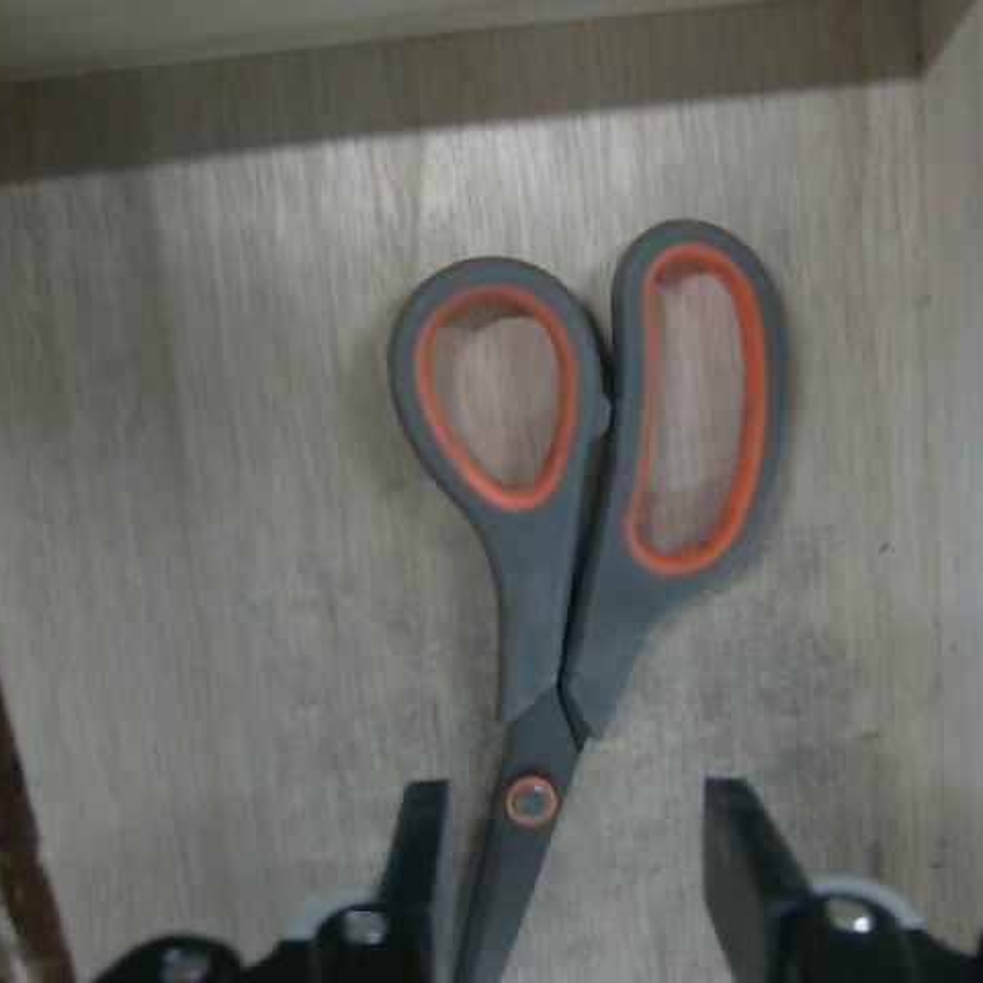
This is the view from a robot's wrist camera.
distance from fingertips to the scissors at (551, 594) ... 5.1 cm
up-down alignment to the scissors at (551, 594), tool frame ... 3.3 cm up
